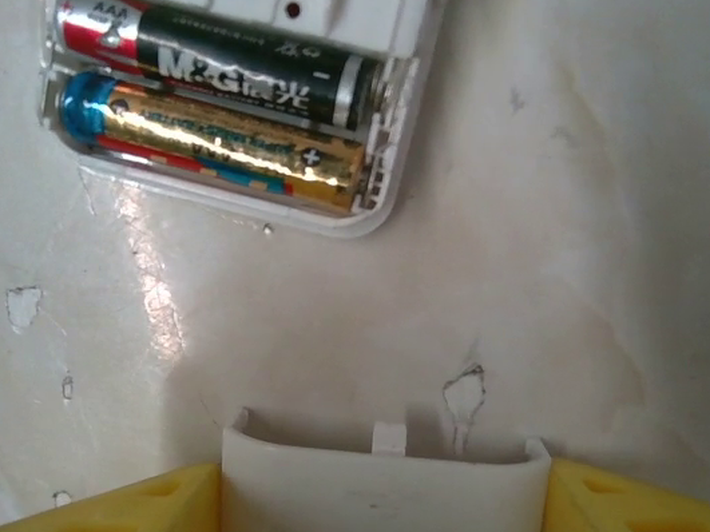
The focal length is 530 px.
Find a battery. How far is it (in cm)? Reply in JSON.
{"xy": [260, 67], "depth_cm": 6.9}
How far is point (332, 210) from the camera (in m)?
0.08
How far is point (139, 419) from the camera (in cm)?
9.4
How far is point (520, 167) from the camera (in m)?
0.08
